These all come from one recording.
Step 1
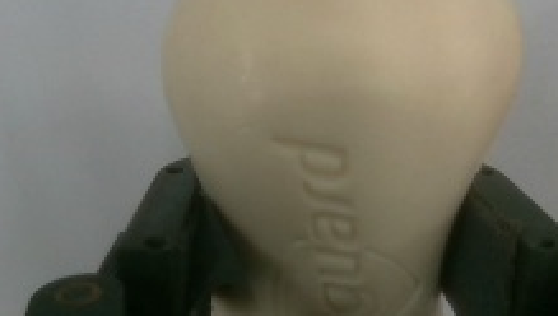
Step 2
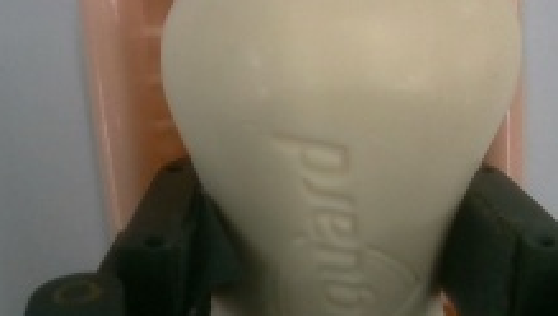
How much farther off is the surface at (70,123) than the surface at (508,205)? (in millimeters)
54

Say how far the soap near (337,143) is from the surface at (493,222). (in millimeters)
26

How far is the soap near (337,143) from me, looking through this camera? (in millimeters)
73

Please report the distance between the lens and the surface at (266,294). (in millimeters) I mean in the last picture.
85

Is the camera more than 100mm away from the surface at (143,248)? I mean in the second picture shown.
No

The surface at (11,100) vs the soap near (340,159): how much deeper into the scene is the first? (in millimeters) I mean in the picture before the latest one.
64

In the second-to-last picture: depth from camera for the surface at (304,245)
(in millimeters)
79

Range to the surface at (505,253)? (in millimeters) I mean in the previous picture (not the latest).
74

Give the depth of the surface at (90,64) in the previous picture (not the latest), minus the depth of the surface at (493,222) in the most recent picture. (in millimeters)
56

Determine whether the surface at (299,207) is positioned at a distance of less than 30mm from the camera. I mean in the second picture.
No

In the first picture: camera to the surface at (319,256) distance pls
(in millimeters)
79

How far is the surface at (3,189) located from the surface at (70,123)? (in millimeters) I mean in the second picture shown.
24

